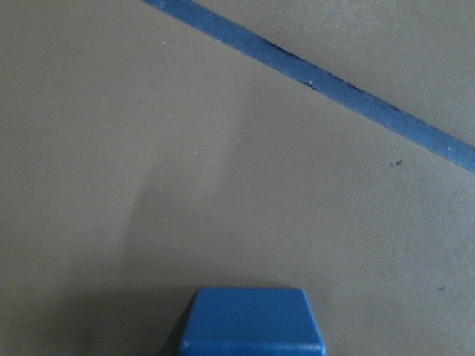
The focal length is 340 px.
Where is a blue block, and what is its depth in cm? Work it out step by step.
Pixel: (233, 322)
Endpoints: (188, 321), (315, 321)
Apparent size = 315 − 188 = 127 px
True size ≈ 5.0 cm
Depth = focal length × true size ÷ apparent size = 340 × 5.0 ÷ 127 = 13.4 cm
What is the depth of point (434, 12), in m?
0.154
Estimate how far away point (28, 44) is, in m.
0.160
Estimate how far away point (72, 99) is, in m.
0.162
